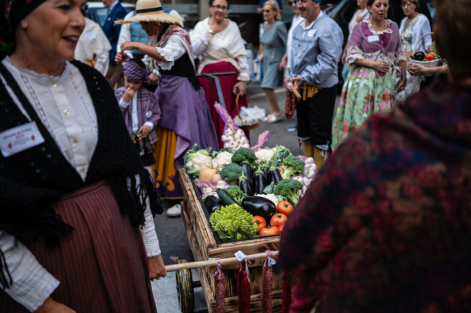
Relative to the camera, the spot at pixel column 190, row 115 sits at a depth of 4030 millimetres.
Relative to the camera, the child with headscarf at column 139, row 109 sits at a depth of 3964 millimetres.
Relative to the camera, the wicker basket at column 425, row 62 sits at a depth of 4006 millimetres.
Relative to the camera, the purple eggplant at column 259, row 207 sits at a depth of 3030 millimetres.
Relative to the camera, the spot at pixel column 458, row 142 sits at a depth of 1737 millimetres.
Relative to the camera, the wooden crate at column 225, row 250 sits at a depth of 2678 millimetres.
